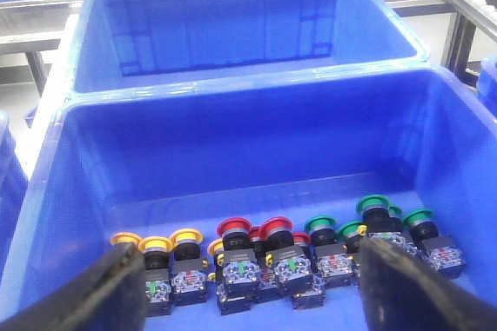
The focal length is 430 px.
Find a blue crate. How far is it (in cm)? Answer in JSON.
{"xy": [169, 32], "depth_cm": 73.3}
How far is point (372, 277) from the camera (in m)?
0.105
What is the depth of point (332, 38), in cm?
77.9
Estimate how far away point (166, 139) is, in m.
0.487
